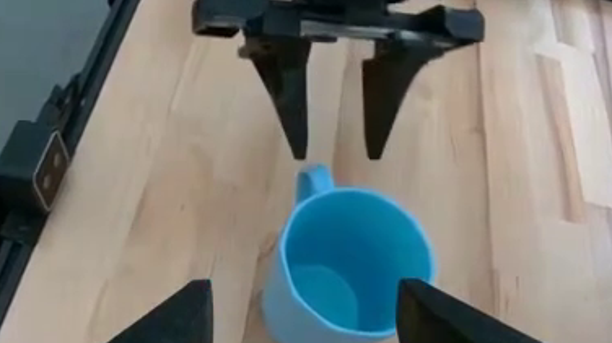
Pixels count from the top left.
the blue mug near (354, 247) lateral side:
right
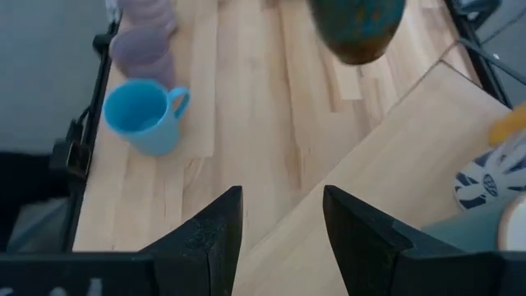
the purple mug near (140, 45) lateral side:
left
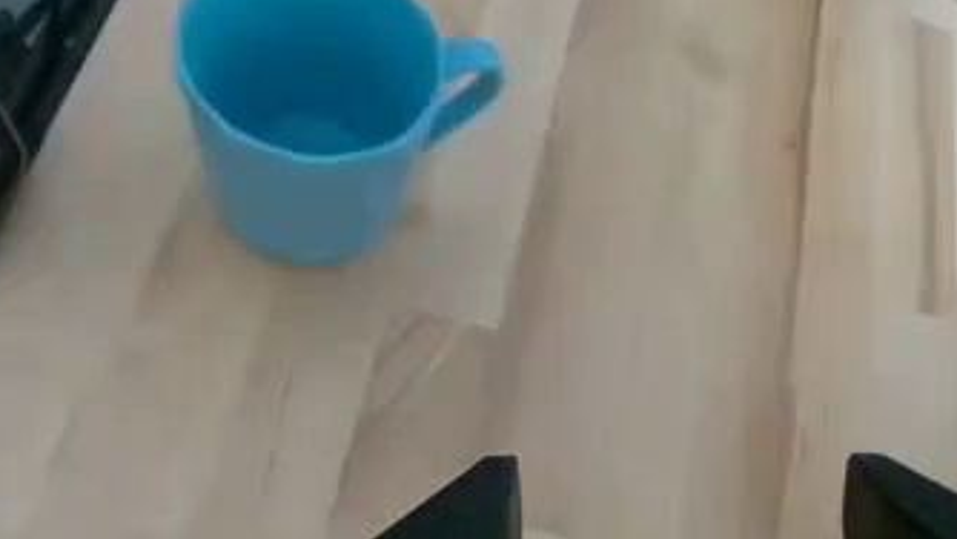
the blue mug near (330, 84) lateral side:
left
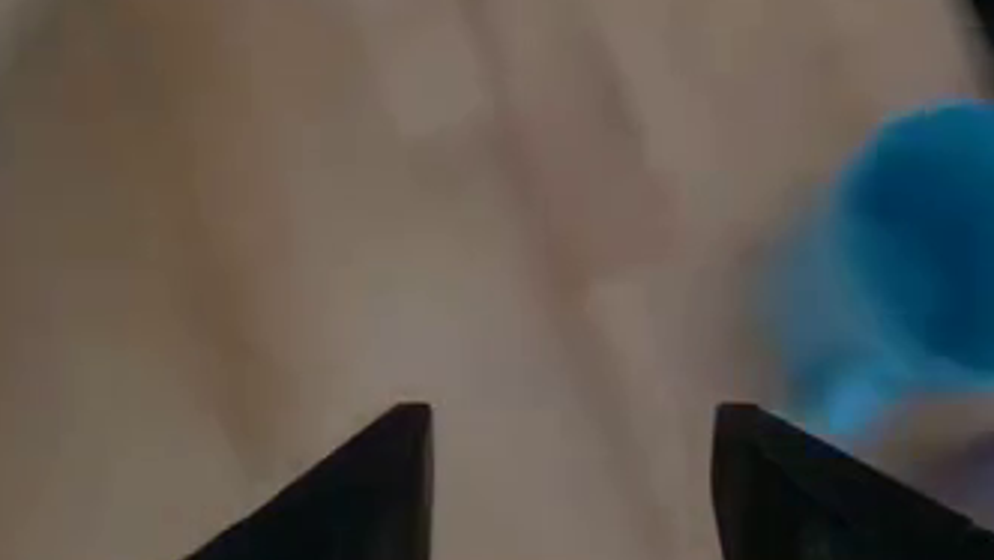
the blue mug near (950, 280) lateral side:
right
